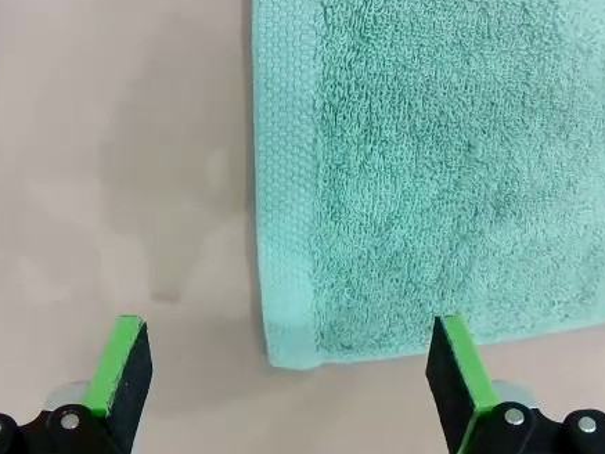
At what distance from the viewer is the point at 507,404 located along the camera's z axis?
97mm

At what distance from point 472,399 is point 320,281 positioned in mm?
73

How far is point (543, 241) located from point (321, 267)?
0.083 metres

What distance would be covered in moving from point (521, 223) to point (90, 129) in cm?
14.5

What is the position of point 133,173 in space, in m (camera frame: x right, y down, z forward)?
(-0.050, -0.016, 0.143)

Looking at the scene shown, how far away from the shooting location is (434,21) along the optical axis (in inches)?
5.39

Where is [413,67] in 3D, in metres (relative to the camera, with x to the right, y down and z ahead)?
(0.033, -0.047, 0.141)

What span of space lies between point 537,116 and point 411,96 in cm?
4.7

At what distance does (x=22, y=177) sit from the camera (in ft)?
0.454

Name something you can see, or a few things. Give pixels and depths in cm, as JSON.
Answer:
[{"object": "towel", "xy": [478, 93], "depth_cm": 14.7}]

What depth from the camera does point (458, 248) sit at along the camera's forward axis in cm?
16.5

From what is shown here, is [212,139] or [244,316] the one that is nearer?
[212,139]

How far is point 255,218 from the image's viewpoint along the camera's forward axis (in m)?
0.153

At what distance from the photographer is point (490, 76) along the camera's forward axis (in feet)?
0.475

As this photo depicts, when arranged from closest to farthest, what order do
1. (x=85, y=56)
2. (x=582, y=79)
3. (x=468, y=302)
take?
(x=85, y=56) → (x=582, y=79) → (x=468, y=302)

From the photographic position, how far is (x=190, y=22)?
0.422 ft

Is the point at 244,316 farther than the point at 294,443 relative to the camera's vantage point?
No

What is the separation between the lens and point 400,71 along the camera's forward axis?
0.463ft
